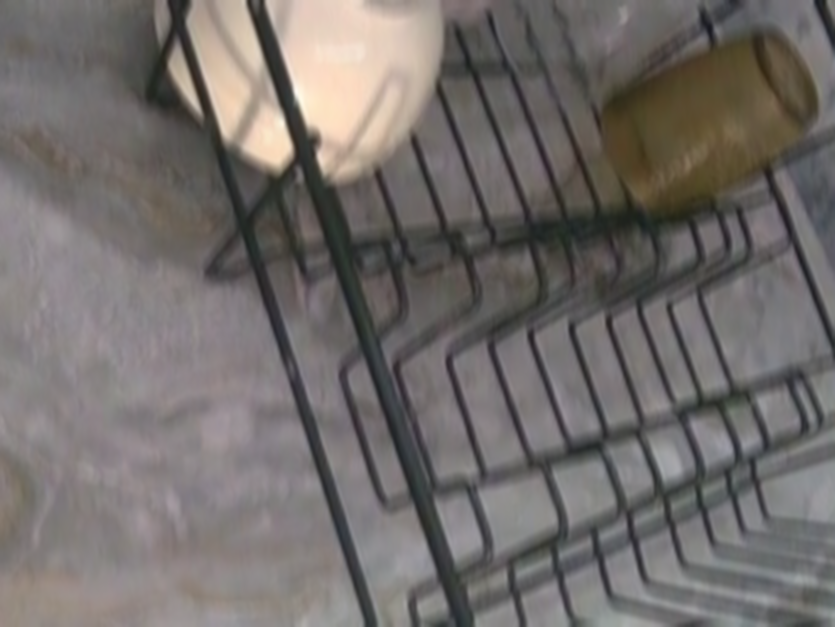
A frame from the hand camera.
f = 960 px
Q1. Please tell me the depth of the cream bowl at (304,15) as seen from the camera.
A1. 13 in

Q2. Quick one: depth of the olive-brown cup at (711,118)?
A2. 17 in

